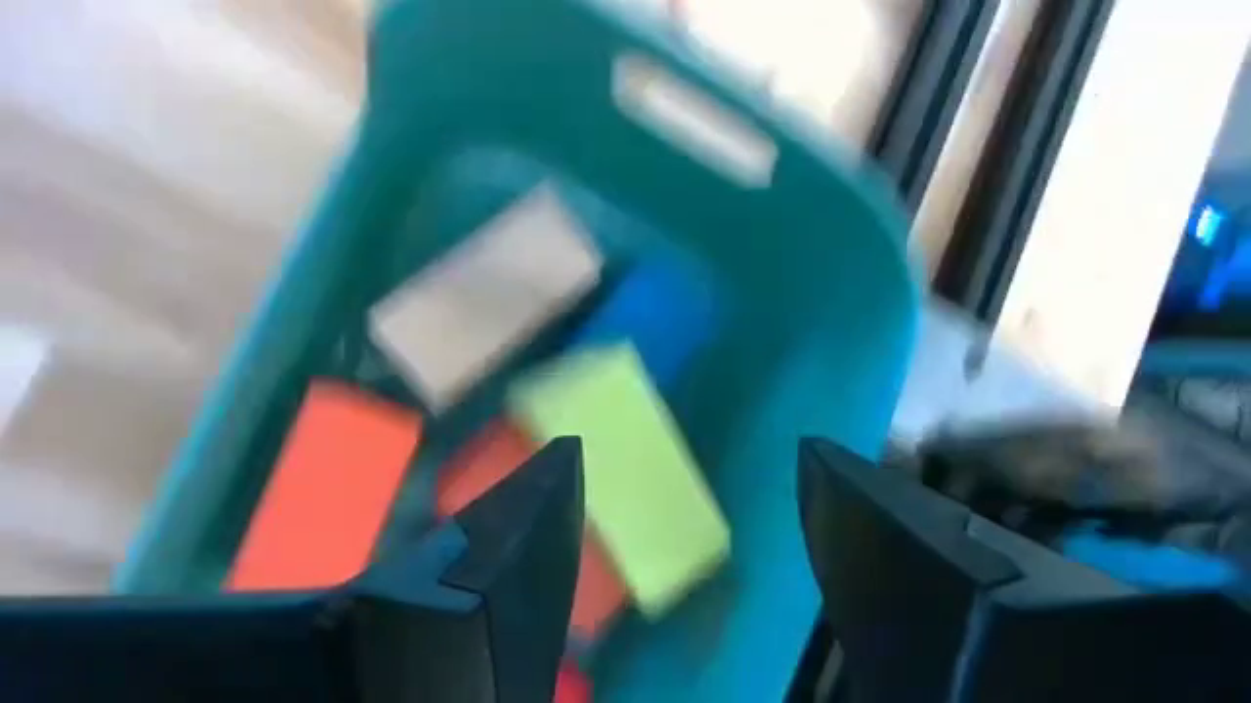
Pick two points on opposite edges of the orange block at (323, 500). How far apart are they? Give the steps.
True size ≈ 2.8 cm
Edges: (270, 478), (380, 524)
Size in pixels = √((380 - 270)² + (524 - 478)²) = 119 px
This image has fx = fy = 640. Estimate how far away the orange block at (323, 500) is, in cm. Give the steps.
Distance from the camera = focal length · true size / size in pixels = 640 · 2.8 / 119 = 15.1 cm
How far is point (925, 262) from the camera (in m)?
0.260
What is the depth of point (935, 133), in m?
0.244
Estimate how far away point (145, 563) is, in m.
0.135
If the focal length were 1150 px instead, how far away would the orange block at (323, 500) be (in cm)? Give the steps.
Distance from the camera = focal length · true size / size in pixels = 1150 · 2.8 / 119 = 27.1 cm
